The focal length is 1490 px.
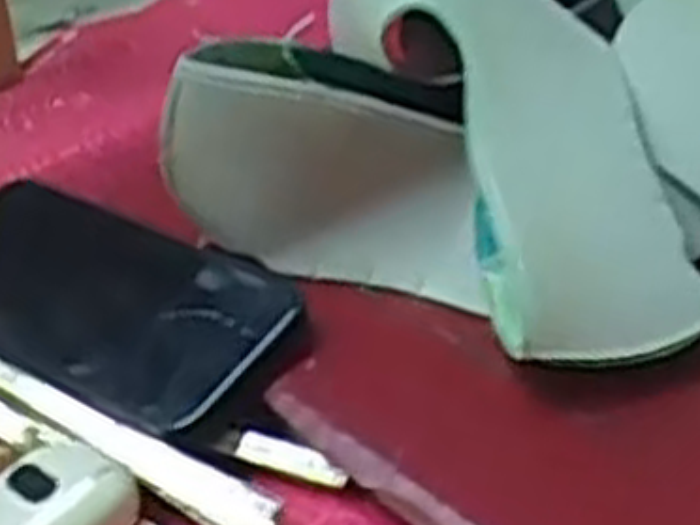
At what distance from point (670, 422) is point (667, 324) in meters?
0.04

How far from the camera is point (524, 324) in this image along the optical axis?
510 millimetres

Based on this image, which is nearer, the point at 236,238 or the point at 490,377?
the point at 490,377

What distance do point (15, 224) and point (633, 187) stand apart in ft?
0.80

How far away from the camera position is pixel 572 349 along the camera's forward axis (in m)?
0.50

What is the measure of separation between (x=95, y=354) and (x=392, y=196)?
0.416 feet

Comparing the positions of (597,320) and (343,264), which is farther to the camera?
(343,264)

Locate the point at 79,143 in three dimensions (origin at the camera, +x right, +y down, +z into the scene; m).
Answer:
(-0.122, -0.053, 0.665)

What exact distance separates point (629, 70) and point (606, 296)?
0.393 feet

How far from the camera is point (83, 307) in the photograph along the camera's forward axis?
1.829 ft

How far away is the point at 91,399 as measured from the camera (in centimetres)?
52.3

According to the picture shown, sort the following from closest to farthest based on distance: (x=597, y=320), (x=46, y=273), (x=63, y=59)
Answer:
1. (x=597, y=320)
2. (x=46, y=273)
3. (x=63, y=59)

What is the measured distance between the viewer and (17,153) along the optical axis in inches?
26.37

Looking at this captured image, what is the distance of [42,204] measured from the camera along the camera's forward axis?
23.79 inches

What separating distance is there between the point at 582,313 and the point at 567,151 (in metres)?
0.08

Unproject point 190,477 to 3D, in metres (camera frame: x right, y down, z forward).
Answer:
(-0.052, 0.070, 0.490)

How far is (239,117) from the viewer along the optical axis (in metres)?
0.56

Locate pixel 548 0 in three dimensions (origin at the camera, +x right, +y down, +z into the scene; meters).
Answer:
(0.084, -0.111, 0.630)

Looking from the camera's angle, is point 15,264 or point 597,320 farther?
point 15,264

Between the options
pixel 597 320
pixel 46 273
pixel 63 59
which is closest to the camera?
pixel 597 320

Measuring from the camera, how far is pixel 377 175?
564 mm

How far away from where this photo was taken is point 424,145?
556mm
